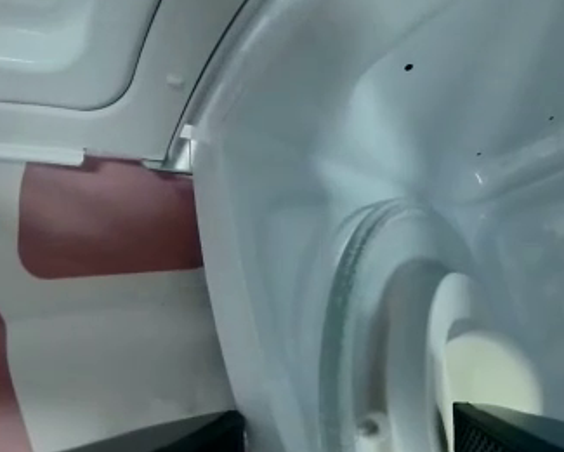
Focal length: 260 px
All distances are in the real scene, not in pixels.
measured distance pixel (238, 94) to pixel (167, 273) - 7.5 cm
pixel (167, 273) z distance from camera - 11.1 cm
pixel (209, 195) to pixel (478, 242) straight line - 25.4 cm
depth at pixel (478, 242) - 21.9 cm
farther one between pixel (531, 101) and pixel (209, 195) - pixel (531, 101)
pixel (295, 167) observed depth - 11.0 cm
